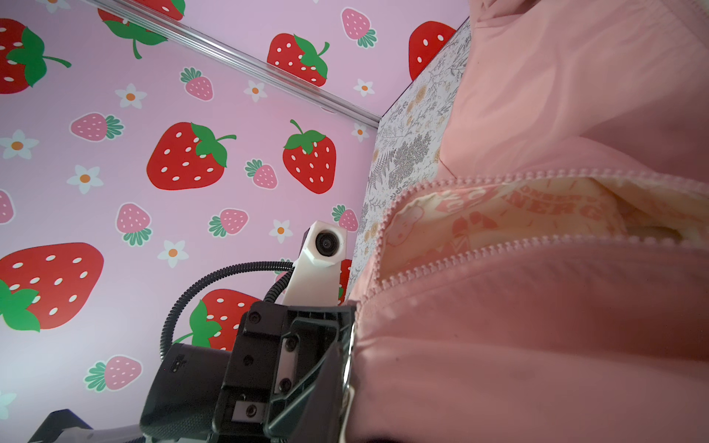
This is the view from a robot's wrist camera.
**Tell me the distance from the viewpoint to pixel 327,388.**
70 millimeters

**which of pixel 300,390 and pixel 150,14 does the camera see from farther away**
pixel 150,14

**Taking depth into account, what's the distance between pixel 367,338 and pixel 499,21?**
329 millimeters

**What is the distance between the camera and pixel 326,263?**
204 millimeters

